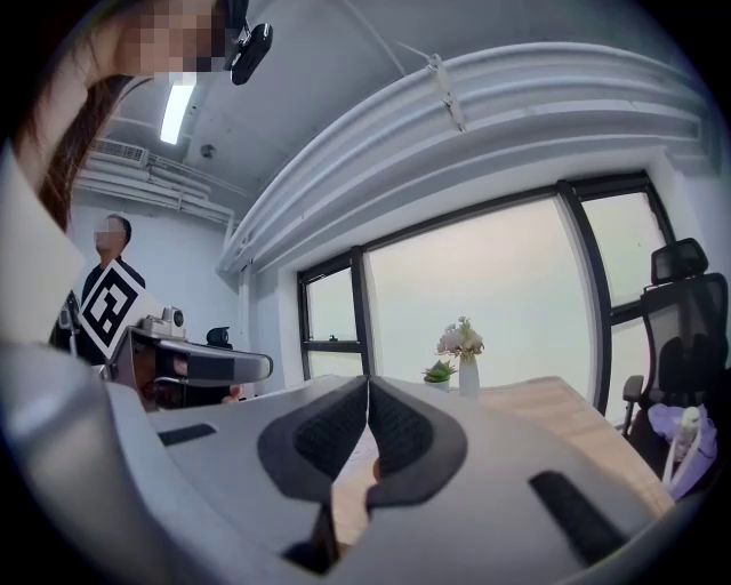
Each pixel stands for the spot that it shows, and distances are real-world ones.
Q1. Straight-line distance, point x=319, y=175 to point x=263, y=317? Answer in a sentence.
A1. In the real scene, point x=319, y=175 and point x=263, y=317 are separated by 1.86 meters, point to point.

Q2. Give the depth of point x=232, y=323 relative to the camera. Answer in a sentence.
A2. Point x=232, y=323 has a depth from the camera of 2.05 meters.

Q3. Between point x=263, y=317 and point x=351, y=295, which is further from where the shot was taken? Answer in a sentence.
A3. Comparing point x=351, y=295 with point x=263, y=317, the object at greater depth is point x=263, y=317.

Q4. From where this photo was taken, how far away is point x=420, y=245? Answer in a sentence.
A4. The range from the camera to point x=420, y=245 is 1.31 meters.

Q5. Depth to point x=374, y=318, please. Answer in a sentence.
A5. From the viewpoint of this photo, point x=374, y=318 is 1.49 meters away.

